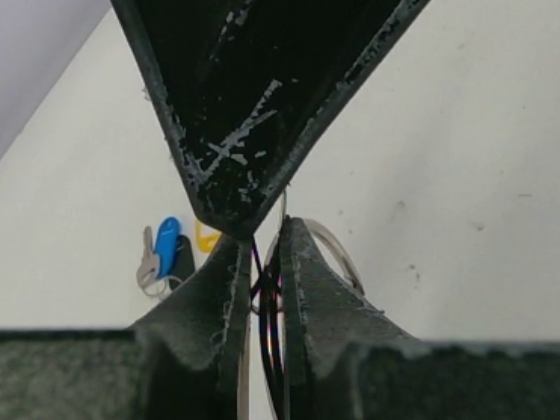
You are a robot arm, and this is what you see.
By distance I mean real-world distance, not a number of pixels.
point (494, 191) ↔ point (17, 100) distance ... 541 millimeters
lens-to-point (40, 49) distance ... 665 millimeters
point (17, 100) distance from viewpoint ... 658 millimeters
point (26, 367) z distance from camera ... 35 millimeters
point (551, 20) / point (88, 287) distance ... 379 millimeters
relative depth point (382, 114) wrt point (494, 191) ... 67 millimeters
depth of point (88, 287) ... 458 millimeters
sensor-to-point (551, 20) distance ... 370 millimeters
